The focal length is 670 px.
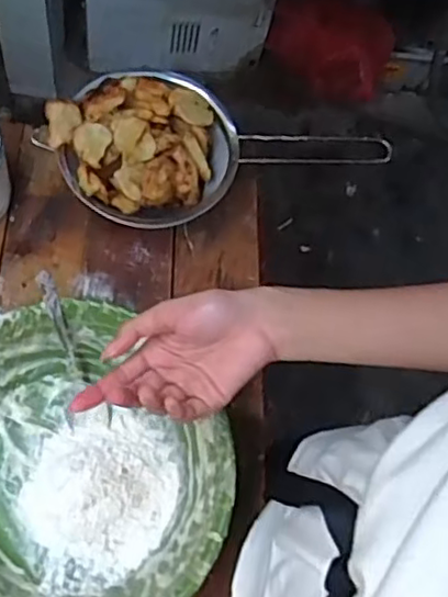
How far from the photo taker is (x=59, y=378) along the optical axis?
61.3cm

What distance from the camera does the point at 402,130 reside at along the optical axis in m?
1.827

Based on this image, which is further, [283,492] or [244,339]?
[283,492]

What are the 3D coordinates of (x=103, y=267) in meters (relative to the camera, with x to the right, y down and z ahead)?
(-0.120, -0.032, 0.661)

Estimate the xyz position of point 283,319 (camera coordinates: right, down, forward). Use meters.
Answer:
(0.038, 0.012, 0.467)

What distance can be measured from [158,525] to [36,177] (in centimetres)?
35.8

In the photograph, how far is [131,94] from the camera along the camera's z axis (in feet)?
2.101

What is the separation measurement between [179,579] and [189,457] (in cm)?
10.2

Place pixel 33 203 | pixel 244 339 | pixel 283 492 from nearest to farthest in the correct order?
pixel 244 339
pixel 283 492
pixel 33 203

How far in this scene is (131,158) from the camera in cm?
60.3

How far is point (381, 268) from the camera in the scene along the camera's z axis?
5.417ft

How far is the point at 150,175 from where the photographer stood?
600 millimetres

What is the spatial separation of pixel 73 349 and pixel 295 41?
1.304 m

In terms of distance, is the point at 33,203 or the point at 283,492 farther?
the point at 33,203

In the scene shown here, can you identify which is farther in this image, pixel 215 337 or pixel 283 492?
pixel 283 492

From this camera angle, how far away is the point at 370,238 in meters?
1.669

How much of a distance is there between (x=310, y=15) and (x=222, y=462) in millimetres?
1339

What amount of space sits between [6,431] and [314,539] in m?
0.281

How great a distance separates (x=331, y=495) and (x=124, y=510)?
19.1cm

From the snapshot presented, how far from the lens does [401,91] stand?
1782 mm

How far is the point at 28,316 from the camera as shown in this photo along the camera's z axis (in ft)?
1.821

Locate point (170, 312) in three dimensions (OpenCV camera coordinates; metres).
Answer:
(-0.037, 0.008, 0.464)

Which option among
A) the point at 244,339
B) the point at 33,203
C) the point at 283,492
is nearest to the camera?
the point at 244,339
